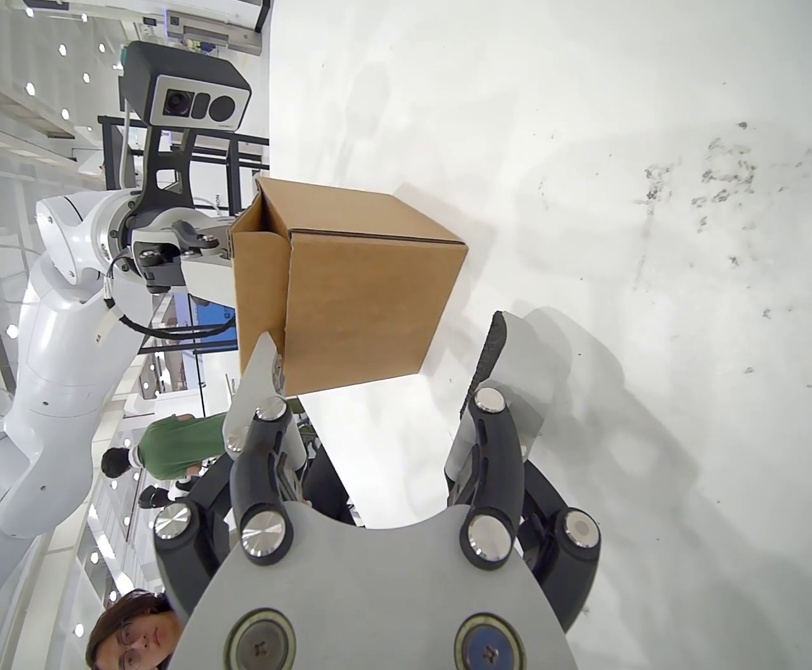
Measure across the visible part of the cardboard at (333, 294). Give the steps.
True size ~ 9.6 cm
Edge pixels: (235, 281), (443, 309)
Size in pixels = sqrt((443 - 235)**2 + (309 - 281)**2) = 210 px
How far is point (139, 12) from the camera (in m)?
2.740
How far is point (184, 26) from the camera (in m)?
2.908
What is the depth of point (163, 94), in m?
0.157
